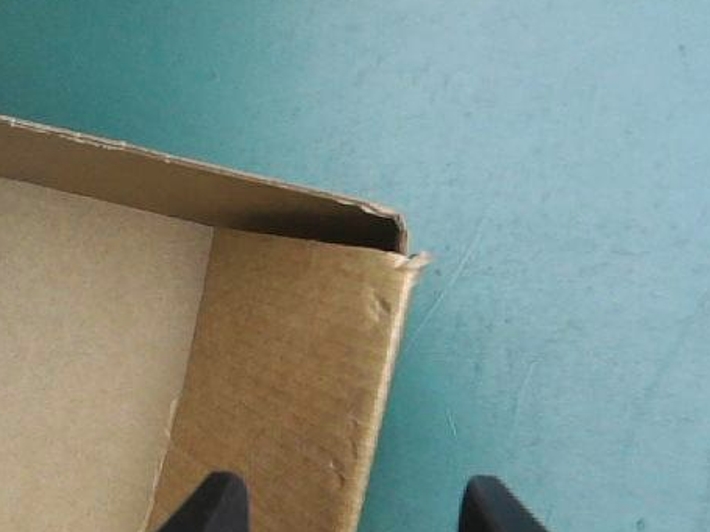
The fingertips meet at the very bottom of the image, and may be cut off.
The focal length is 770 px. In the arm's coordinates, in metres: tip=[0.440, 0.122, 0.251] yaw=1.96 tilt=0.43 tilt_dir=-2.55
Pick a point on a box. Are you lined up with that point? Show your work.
Box: at (92, 323)
Where the gripper would land: (370, 481)
Error right in the picture ≈ -0.108 m
Error up in the picture ≈ 0.041 m
Picture right, in the arm's axes = (cos(yaw), sin(yaw)) = (cos(1.96), sin(1.96)) = (-0.379, 0.925)
Picture up, in the arm's axes = (-sin(yaw), cos(yaw)) = (-0.925, -0.379)
Move = error right × picture right + error up × picture up = -0.108 × (-0.379, 0.925) + 0.041 × (-0.925, -0.379) = (0.003, -0.115) m
New position = tip + move = (0.440, 0.122) + (0.003, -0.115) = (0.443, 0.007) m
Length of the move = √(0.003² + (-0.115)²) = 0.115 m
Lined up (within 0.02 m)? 0.115 ≥ 0.02, so no
